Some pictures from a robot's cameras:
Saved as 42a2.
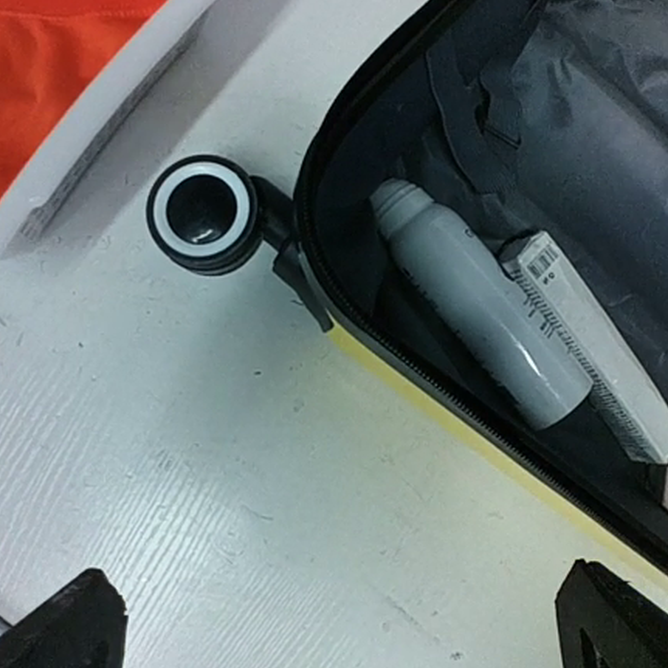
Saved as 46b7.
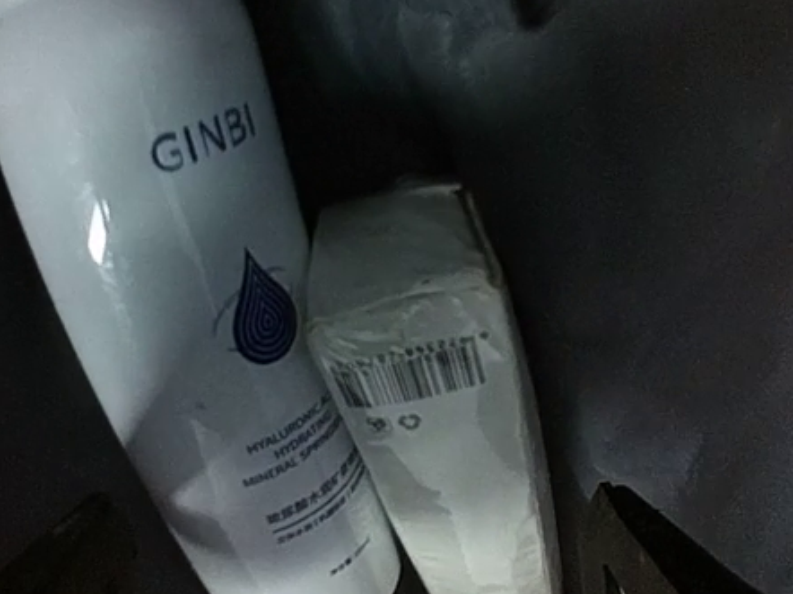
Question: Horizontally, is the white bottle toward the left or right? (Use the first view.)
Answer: Right

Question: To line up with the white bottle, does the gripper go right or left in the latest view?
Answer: Left

